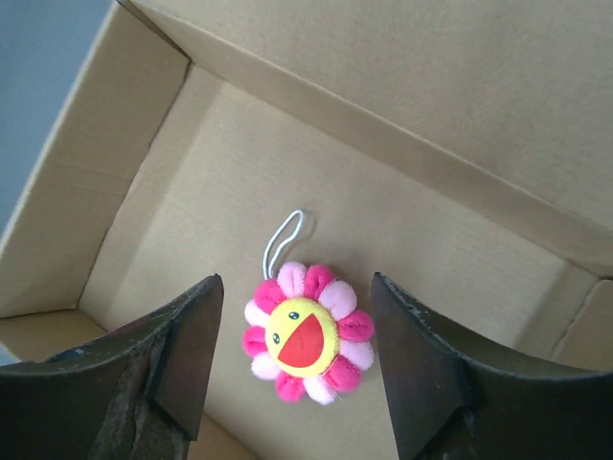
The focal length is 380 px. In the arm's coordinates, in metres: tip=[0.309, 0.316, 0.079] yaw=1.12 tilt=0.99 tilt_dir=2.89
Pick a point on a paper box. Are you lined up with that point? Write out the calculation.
Paper box: at (437, 133)
Spot straight below the gripper: (321, 280)
Offset right in the image ≈ 0.053 m
Offset up in the image ≈ 0.053 m
Image right, in the arm's axes = (cos(yaw), sin(yaw)) = (cos(1.12), sin(1.12)) = (0.436, 0.900)
Image up, in the arm's axes = (-sin(yaw), cos(yaw)) = (-0.900, 0.436)
Move = offset right × image right + offset up × image up = 0.053 × (0.436, 0.900) + 0.053 × (-0.900, 0.436) = (-0.025, 0.071) m
Goal = tip + move = (0.309, 0.316) + (-0.025, 0.071) = (0.284, 0.387) m
Distance to move = √((-0.025)² + 0.071²) = 0.075 m
Lined up (within 0.02 m)? 0.075 ≥ 0.02, so no
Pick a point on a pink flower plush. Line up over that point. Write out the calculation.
Pink flower plush: at (307, 337)
Spot straight below the gripper: (321, 280)
Offset right in the image ≈ -0.006 m
Offset up in the image ≈ -0.029 m
Image right, in the arm's axes = (cos(yaw), sin(yaw)) = (cos(1.12), sin(1.12)) = (0.436, 0.900)
Image up, in the arm's axes = (-sin(yaw), cos(yaw)) = (-0.900, 0.436)
Move = offset right × image right + offset up × image up = -0.006 × (0.436, 0.900) + (-0.029) × (-0.900, 0.436) = (0.023, -0.018) m
Goal = tip + move = (0.309, 0.316) + (0.023, -0.018) = (0.332, 0.298) m
Distance to move = √(0.023² + (-0.018)²) = 0.029 m
Lined up before the move (within 0.02 m)? 0.029 ≥ 0.02, so no
